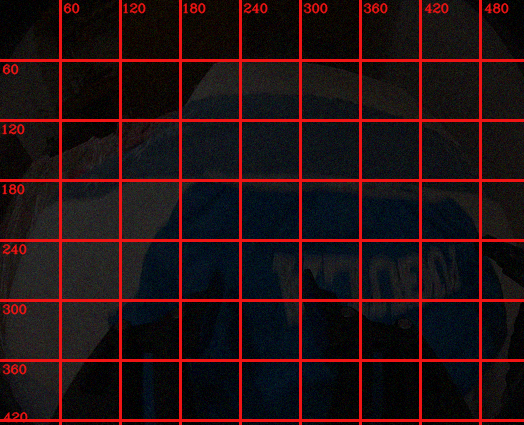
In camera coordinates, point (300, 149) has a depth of 29.0 cm.
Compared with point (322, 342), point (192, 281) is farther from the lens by 8.6 cm.
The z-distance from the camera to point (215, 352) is 12.2 cm.
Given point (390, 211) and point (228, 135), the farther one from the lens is point (228, 135).
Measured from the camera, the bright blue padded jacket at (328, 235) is 16.9 cm away.
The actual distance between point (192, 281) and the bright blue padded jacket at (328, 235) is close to 12.1 cm.
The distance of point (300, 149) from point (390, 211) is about 16.5 cm.
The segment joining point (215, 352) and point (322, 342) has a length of 9.3 cm.
